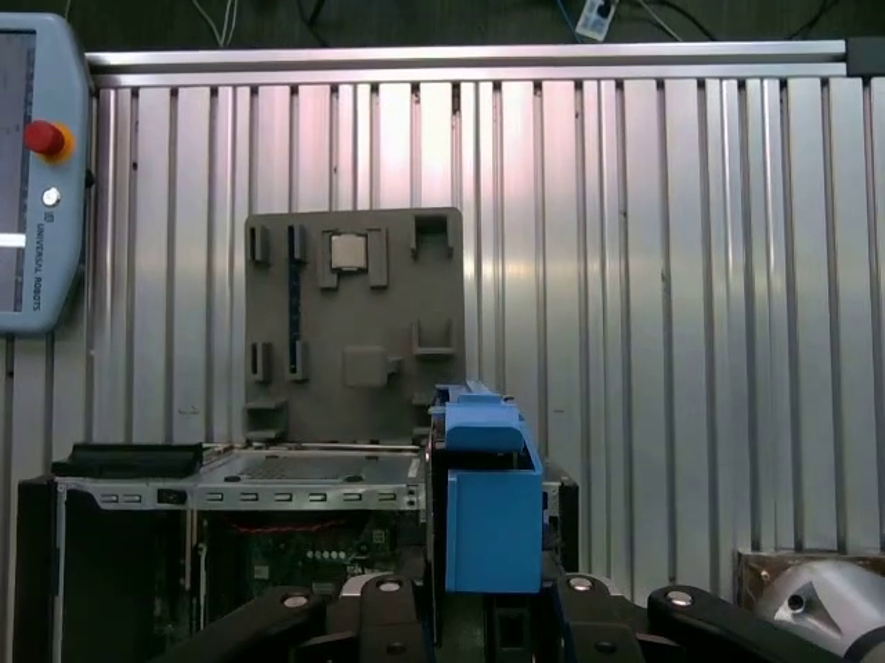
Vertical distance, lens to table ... 52.5 centimeters
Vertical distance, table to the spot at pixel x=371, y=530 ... 2.2 centimeters
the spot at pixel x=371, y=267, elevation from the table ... 1.7 centimeters
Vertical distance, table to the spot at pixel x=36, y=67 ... 4.3 centimeters
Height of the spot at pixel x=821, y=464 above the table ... 0.0 centimeters
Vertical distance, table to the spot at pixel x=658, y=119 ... 0.0 centimeters
